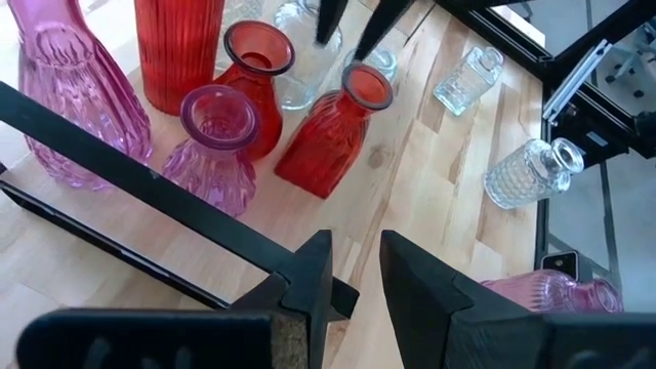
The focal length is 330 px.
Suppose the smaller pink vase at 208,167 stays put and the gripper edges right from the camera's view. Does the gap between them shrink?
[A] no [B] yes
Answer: A
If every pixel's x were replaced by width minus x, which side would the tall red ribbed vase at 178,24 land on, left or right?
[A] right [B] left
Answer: A
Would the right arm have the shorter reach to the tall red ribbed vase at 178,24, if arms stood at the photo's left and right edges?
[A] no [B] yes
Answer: A
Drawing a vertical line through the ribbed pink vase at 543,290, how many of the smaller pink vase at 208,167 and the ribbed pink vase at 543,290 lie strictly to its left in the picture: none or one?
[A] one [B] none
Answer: A
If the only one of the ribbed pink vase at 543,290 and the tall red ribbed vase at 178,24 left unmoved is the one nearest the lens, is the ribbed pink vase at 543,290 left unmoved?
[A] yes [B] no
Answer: B
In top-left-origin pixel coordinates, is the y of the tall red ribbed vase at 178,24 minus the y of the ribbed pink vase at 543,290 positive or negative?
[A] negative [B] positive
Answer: A
